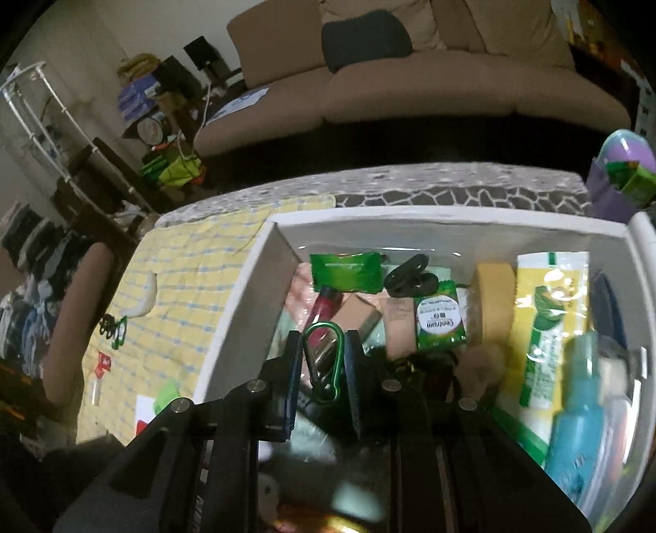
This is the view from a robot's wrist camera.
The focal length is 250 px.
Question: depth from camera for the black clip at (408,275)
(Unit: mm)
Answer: 172 millimetres

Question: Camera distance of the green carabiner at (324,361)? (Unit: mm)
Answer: 158 millimetres

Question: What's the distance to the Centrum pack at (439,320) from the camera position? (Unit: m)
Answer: 0.150 metres

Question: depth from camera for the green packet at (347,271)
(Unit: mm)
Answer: 190 millimetres

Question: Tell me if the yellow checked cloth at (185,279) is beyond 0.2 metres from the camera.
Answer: Yep

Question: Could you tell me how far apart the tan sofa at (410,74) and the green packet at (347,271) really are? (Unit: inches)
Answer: 30.8 inches

